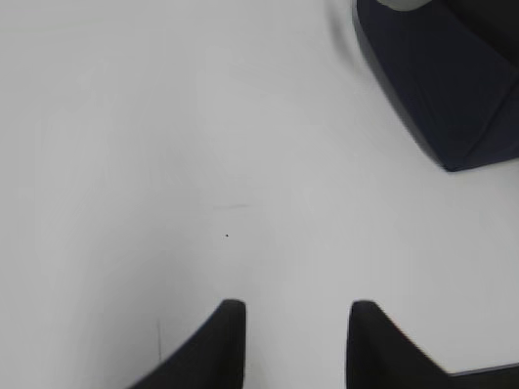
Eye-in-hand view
[INFO] fingertip move to the lunch bag at (478, 88): Right 0.134 m, then up 0.034 m, then forward 0.268 m.
